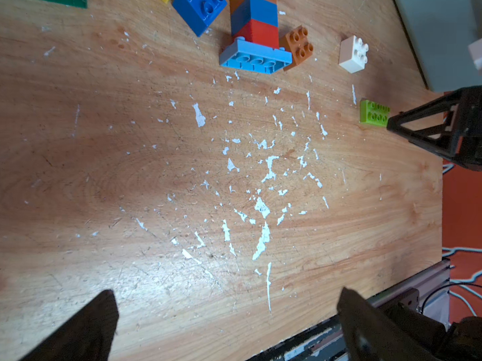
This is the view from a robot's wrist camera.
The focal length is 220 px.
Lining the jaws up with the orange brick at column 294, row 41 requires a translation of 72 mm right and 97 mm up.
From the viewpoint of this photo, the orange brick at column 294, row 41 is 233 mm away.
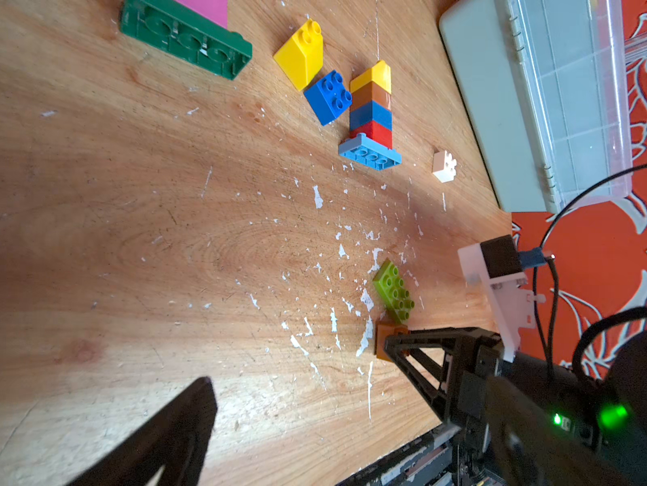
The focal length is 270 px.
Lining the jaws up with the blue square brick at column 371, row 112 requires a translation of 24 mm right and 68 mm up.
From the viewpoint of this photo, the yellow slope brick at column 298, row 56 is 214 mm away.
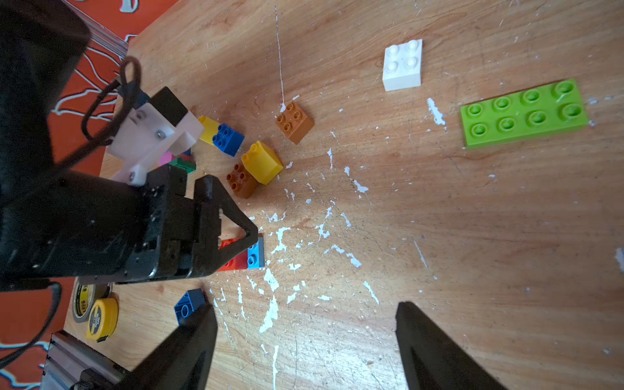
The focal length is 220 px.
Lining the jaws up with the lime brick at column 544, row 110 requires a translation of 165 mm right and 66 mm up.
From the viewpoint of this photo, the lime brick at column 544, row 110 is 151 mm away.
